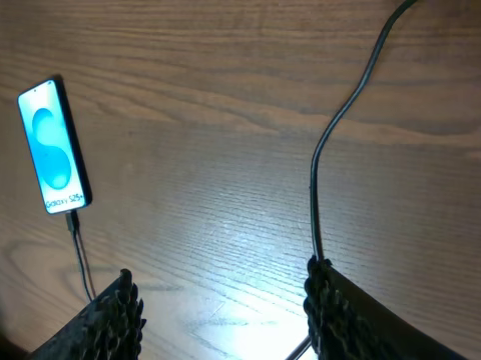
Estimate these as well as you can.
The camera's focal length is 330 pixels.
<question>How far are the fingers' ends from the phone near 44,106? No need to be exact.</question>
<answer>378 mm</answer>
